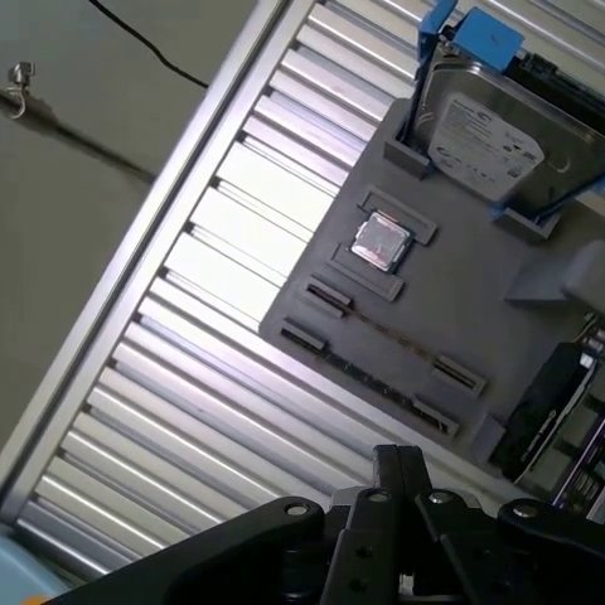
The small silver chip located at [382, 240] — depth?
Somewhere near 35.2cm.

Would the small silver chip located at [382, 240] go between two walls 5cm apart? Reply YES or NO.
YES

